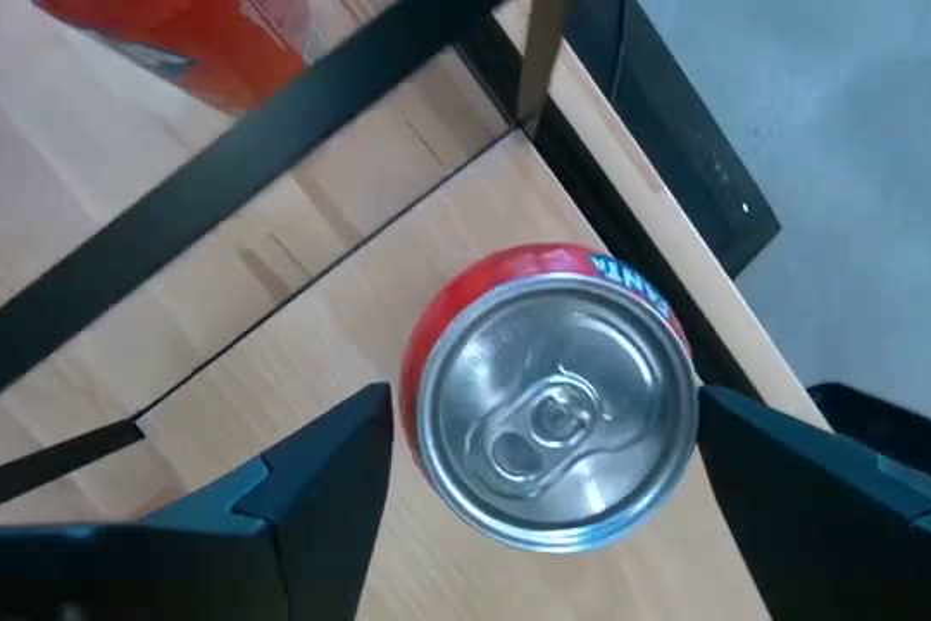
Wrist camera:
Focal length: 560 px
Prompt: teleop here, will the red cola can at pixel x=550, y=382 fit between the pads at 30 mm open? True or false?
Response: false

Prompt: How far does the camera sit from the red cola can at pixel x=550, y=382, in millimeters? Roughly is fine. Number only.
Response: 105

